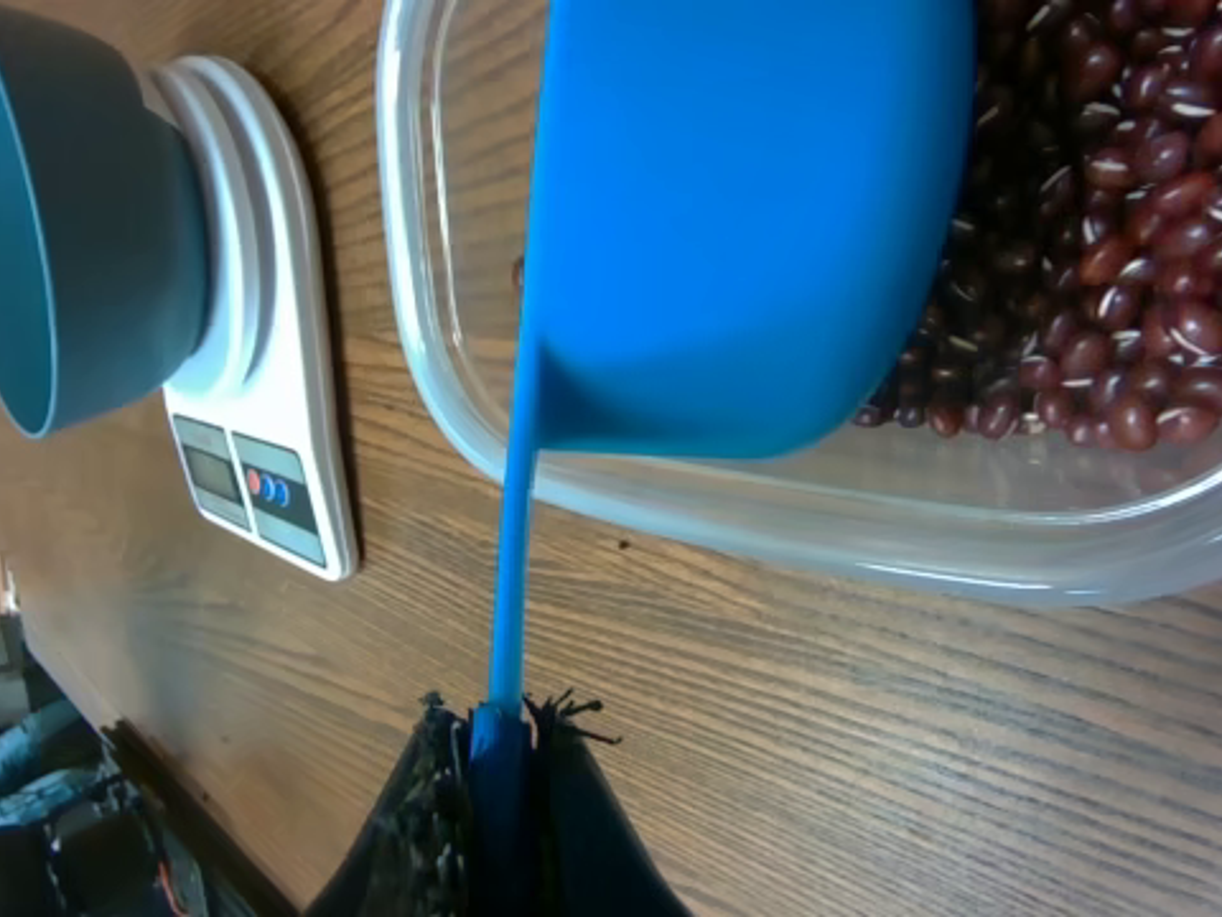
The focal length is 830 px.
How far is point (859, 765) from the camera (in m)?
0.206
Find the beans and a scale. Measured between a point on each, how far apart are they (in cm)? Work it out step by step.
Beans: pixel (1141, 255), depth ≈ 11.5 cm
Scale: pixel (263, 383), depth ≈ 35.3 cm
Difference in the image plane ≈ 19.8 cm
Depth difference = 35.3 − 11.5 = 23.8 cm
Straight-line distance = √(difference in the image plane² + depth difference²) = √(19.8² + 23.8²) = 31.0 cm
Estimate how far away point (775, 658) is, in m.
0.218
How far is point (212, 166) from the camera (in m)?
0.309
